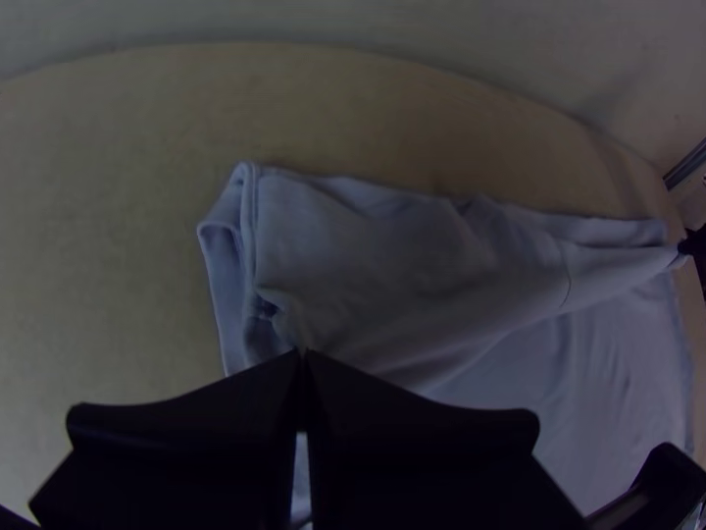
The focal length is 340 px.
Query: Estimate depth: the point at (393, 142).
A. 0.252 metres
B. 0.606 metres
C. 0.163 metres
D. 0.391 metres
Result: A.
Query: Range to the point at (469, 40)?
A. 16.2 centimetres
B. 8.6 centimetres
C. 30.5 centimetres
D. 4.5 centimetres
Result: C.
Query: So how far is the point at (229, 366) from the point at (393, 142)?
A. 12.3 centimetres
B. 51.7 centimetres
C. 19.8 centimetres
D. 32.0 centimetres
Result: C.
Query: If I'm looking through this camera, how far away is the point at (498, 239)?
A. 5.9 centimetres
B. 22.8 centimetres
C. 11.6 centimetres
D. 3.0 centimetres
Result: B.
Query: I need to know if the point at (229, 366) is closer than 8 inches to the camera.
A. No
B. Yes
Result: B.
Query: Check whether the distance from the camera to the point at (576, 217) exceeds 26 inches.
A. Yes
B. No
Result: B.
